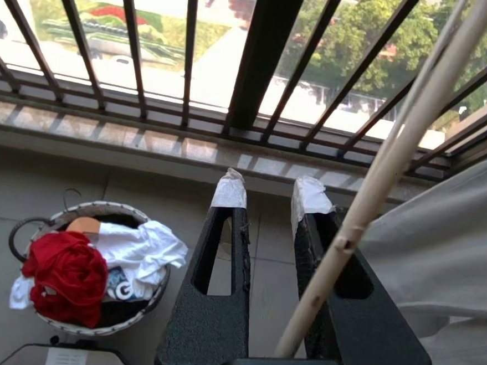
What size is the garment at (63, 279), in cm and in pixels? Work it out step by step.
Actual span ≈ 22.4 cm
Opposite edges: (55, 320), (73, 232)
Apparent span = √((73 - 55)² + (320 - 232)²) = 90 px
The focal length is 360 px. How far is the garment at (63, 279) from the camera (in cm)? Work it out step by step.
Depth = focal length × actual span / apparent span = 360 × 22.4 / 90 = 89.6 cm
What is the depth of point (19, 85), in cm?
106.2
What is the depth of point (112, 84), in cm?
105.0
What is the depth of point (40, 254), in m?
0.866
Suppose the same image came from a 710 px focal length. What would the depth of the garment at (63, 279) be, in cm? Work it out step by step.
Depth = focal length × actual span / apparent span = 710 × 22.4 / 90 = 176.7 cm
